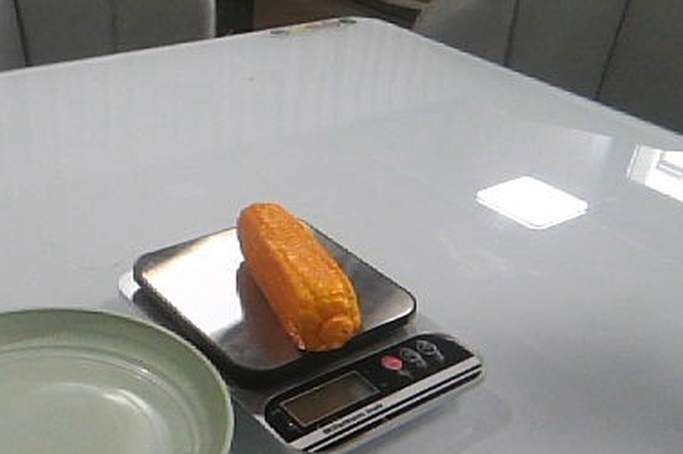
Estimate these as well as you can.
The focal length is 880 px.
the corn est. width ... 46 millimeters.
